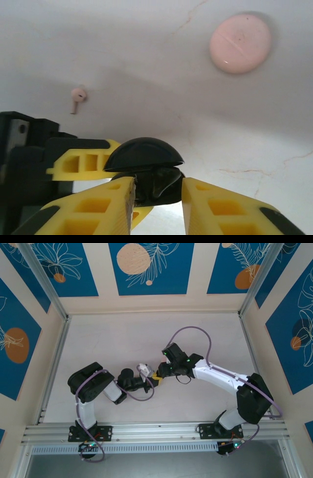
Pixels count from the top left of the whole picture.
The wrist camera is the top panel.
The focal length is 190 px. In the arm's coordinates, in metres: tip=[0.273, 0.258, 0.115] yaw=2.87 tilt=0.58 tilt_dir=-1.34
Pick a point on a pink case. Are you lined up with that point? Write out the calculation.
Pink case: at (240, 43)
Where the gripper would land: (164, 179)
Gap right in the image ≈ 0.047 m
Gap up in the image ≈ 0.097 m
Image right, in the arm's axes = (cos(yaw), sin(yaw)) = (cos(2.87), sin(2.87)) = (-0.963, 0.268)
Image up, in the arm's axes = (-sin(yaw), cos(yaw)) = (-0.268, -0.963)
Move = gap right · image right + gap up · image up = 0.047 · (-0.963, 0.268) + 0.097 · (-0.268, -0.963) = (-0.071, -0.081) m
Goal = tip + move = (0.273, 0.258) + (-0.071, -0.081) = (0.202, 0.177) m
Distance to move = √((-0.071)² + (-0.081)²) = 0.108 m
Lined up (within 0.02 m)? 0.108 ≥ 0.02, so no
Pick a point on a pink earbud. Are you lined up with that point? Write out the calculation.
Pink earbud: at (77, 96)
Where the gripper would land: (164, 179)
Gap right in the image ≈ -0.128 m
Gap up in the image ≈ 0.061 m
Image right, in the arm's axes = (cos(yaw), sin(yaw)) = (cos(2.87), sin(2.87)) = (-0.963, 0.268)
Image up, in the arm's axes = (-sin(yaw), cos(yaw)) = (-0.268, -0.963)
Move = gap right · image right + gap up · image up = -0.128 · (-0.963, 0.268) + 0.061 · (-0.268, -0.963) = (0.107, -0.093) m
Goal = tip + move = (0.273, 0.258) + (0.107, -0.093) = (0.380, 0.165) m
Distance to move = √(0.107² + (-0.093)²) = 0.142 m
Lined up (within 0.02 m)? 0.142 ≥ 0.02, so no
